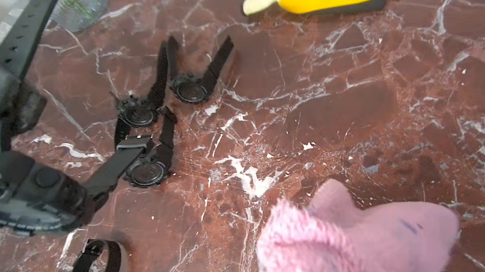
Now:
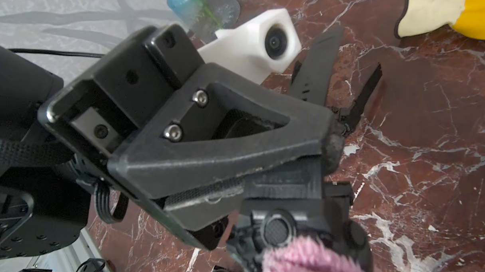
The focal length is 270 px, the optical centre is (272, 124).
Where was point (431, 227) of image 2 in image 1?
[269, 155]
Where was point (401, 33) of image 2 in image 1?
[246, 11]
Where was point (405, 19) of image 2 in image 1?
[247, 0]
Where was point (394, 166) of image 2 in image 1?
[243, 116]
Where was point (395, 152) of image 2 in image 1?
[244, 106]
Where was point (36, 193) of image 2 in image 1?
moved
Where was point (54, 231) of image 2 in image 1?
moved
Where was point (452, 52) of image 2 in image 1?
[282, 24]
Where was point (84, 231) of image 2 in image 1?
out of view
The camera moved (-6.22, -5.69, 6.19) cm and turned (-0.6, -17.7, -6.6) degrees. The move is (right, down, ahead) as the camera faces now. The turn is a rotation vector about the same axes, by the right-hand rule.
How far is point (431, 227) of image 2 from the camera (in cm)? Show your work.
In image 1: (269, 155)
Lens distortion: small, but non-square pixels can throw off triangulation
Estimated depth: about 26.7 cm
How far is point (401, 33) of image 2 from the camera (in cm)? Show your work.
In image 1: (246, 11)
Lens distortion: small, but non-square pixels can throw off triangulation
Estimated depth: about 36.2 cm
